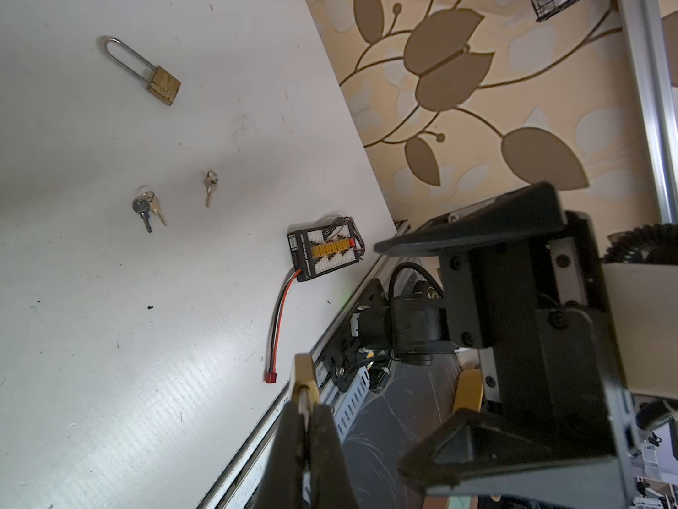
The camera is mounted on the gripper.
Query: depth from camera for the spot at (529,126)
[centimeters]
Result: It's 55.9 cm away.
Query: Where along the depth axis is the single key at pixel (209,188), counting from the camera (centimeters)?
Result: That's 34.1 cm.
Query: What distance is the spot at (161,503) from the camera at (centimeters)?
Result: That's 26.0 cm.
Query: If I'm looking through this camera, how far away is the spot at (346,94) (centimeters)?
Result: That's 67.3 cm.
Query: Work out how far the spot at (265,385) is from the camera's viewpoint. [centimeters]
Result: I'd estimate 36.3 cm.
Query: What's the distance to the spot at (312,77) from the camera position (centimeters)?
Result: 53.3 cm from the camera.
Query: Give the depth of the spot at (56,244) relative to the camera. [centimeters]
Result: I'd estimate 22.6 cm.
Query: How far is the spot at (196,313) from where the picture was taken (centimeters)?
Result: The camera is 30.9 cm from the spot at (196,313).
